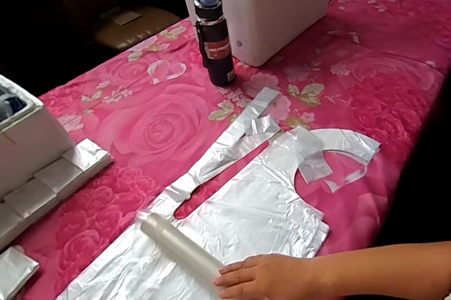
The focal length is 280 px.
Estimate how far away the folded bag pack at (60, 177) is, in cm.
61.5
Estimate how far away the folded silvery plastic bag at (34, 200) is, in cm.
57.4
